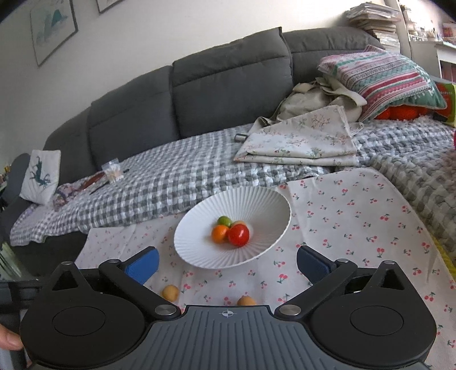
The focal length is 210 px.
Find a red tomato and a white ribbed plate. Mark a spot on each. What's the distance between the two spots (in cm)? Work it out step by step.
Red tomato: pixel (238, 234), depth ≈ 35.3 cm
White ribbed plate: pixel (265, 210), depth ≈ 40.3 cm
Gap across the image ≈ 6.5 cm
Depth gap = 40.3 - 35.3 = 5.0 cm
Straight-line distance = √(gap across the image² + depth gap²) = √(6.5² + 5.0²) = 8.2 cm
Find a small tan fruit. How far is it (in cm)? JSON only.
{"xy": [170, 292], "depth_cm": 30.2}
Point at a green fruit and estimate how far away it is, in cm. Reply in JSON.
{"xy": [224, 220], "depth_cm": 40.5}
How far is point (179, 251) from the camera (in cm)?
34.7
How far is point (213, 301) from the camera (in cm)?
29.1
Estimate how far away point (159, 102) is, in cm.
95.6
